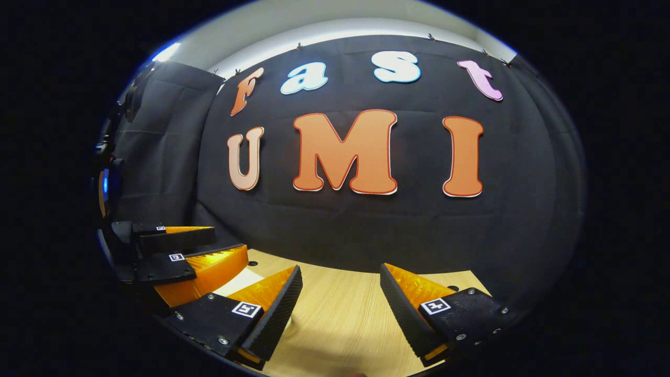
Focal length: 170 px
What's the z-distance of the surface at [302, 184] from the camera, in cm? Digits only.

57.4

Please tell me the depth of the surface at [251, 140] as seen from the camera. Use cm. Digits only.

60.9

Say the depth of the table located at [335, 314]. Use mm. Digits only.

404

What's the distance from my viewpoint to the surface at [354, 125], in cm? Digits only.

47.8

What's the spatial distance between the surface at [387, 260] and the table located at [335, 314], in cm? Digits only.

28.0

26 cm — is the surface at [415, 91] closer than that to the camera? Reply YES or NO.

NO

